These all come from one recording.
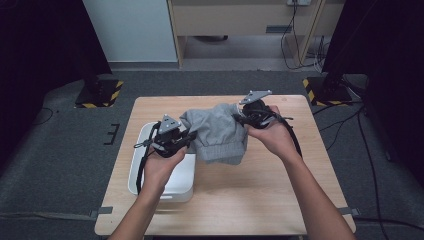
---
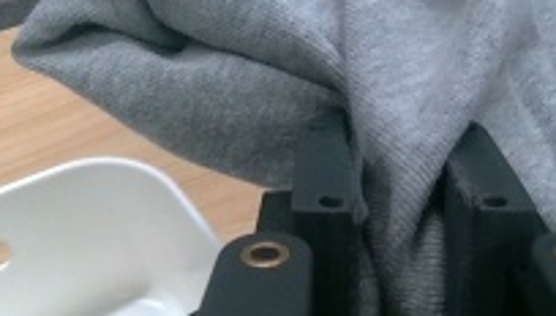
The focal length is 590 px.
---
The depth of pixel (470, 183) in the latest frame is 8.1 cm.
